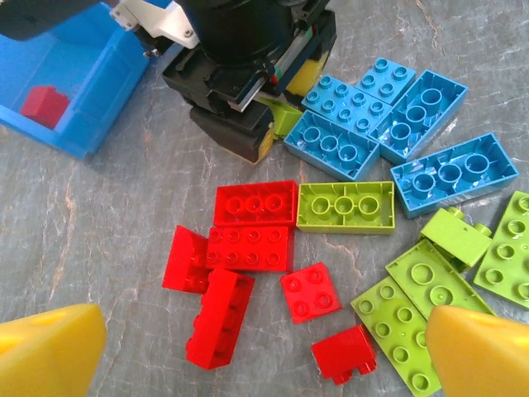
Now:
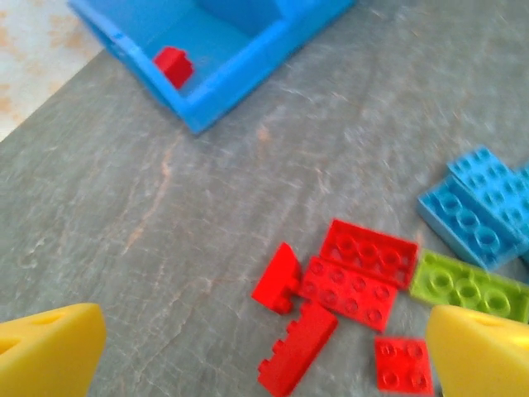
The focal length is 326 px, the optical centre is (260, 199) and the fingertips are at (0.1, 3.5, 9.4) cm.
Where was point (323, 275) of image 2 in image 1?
[222, 241]
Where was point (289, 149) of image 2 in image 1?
[173, 140]
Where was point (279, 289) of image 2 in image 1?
[186, 269]
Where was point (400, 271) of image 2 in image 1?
[286, 211]
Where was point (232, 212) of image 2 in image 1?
[138, 218]
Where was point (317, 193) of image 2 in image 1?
[206, 170]
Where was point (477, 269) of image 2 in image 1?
[347, 183]
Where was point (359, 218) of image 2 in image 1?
[247, 178]
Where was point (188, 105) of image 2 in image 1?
[57, 134]
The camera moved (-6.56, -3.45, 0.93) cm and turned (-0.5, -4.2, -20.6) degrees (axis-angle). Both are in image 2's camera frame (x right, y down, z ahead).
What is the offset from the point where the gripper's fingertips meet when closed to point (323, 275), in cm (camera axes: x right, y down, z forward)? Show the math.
Same point in image 1: (222, 241)
Lens distortion: small
Without the rotation = (222, 241) rotated by (0.5, 4.2, 20.6) degrees = (234, 226)
Disparity in x = 234 − 323 = -89 px
Pixels from centre = 234 − 260 = -26 px
Depth = (focal length × move right − pixels from centre × move ahead) / disparity = (326 × (-6.56) − (-26) × 0.93) / (-89) = (-2138.56 − (-24.18)) / (-89) = -2114.38 / (-89) = 23.8 cm
Right of the camera = (x − centre x) × depth / focal length = (323 − 260) × 23.8 / 326 = 4.6 cm
Down from the camera = (y − centre y) × depth / focal length = (275 − 199) × 23.8 / 326 = 5.5 cm
From the fingertips = (right, down, depth) − fingertips = (4.6, 5.5, 23.8) − (0.1, 3.5, 9.4) = (4.5, 2.0, 14.4) cm
If I closed now, would that point be between the fingertips? no
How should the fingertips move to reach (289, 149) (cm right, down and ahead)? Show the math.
Same point in image 1: (173, 140)
Lens distortion: small
Without the rotation = (173, 140) rotated by (0.5, 4.2, 20.6) degrees = (224, 116)
Disparity in x = 224 − 289 = -65 px
Pixels from centre = 224 − 260 = -36 px
Depth = (focal length × move right − pixels from centre × move ahead) / disparity = (326 × (-6.56) − (-36) × 0.93) / (-65) = (-2138.56 − (-33.48)) / (-65) = -2105.08 / (-65) = 32.4 cm
Right of the camera = (x − centre x) × depth / focal length = (289 − 260) × 32.4 / 326 = 2.9 cm
Down from the camera = (y − centre y) × depth / focal length = (149 − 199) × 32.4 / 326 = -5.0 cm
From the fingertips = (right, down, depth) − fingertips = (2.9, -5.0, 32.4) − (0.1, 3.5, 9.4) = (2.8, -8.5, 23.0) cm
If I closed now, would that point be between the fingertips? no
